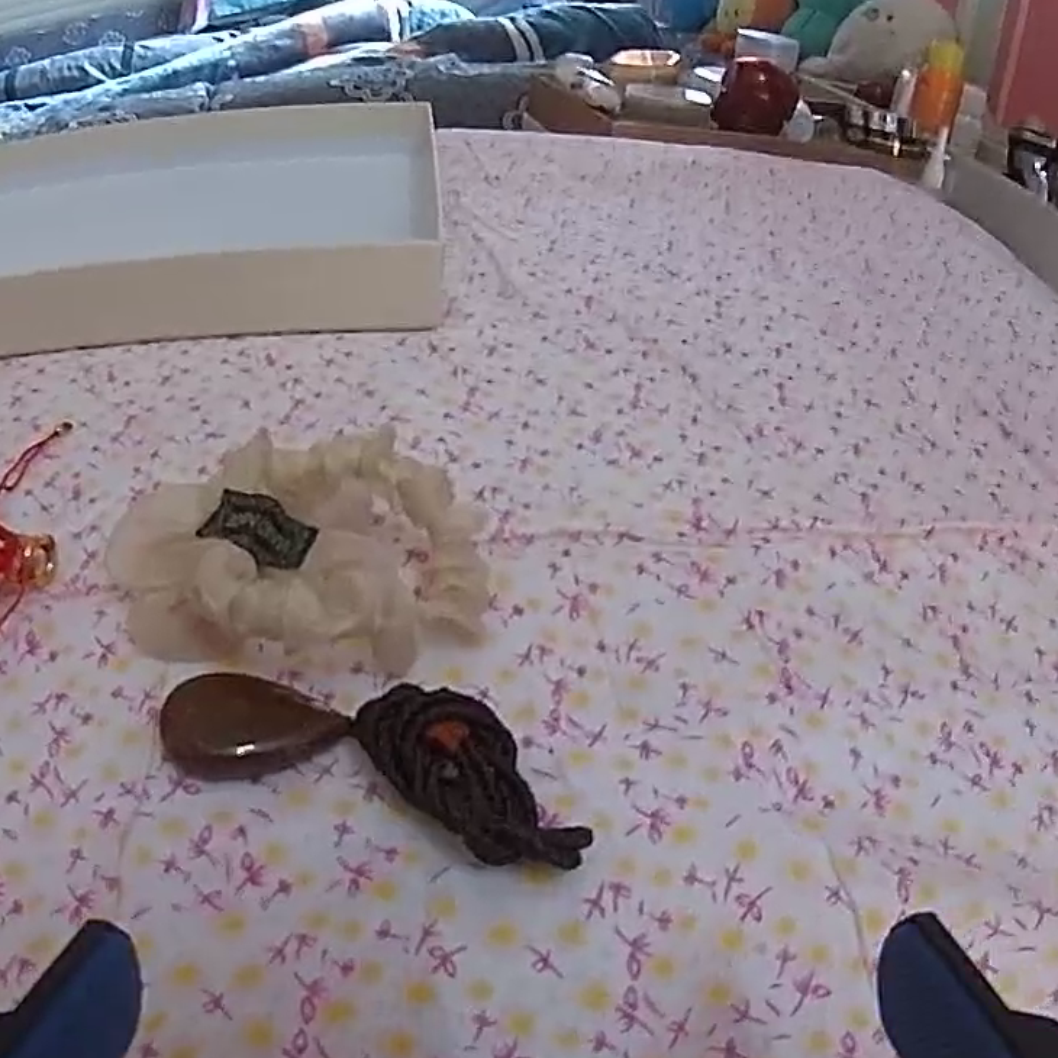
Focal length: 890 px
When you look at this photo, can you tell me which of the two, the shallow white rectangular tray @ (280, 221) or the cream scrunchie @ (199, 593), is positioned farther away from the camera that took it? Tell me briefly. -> The more distant is the shallow white rectangular tray.
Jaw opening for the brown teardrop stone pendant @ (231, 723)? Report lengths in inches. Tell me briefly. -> I'd say 0.8 inches.
